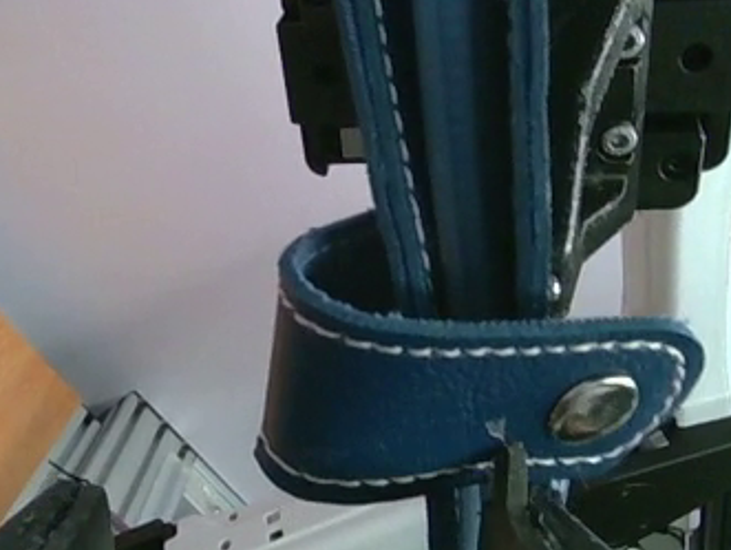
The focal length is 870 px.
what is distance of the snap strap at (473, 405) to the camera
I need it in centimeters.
Around 9.1 centimeters
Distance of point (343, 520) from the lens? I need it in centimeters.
Around 45.0 centimeters
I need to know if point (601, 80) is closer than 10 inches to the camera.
Yes
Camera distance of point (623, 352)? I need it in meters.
Around 0.092 meters
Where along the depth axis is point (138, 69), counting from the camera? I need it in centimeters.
Around 68.0 centimeters
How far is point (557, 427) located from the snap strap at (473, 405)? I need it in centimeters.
Around 1.1 centimeters
